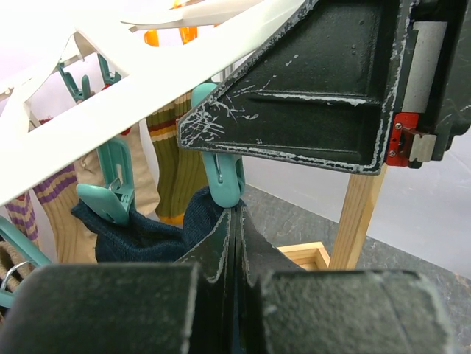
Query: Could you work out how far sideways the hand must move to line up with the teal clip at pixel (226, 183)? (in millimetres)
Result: 5 left
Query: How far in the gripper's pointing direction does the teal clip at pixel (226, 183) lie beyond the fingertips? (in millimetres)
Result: 6
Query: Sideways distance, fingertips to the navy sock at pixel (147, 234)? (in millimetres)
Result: 50 left
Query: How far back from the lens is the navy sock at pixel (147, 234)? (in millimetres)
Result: 162
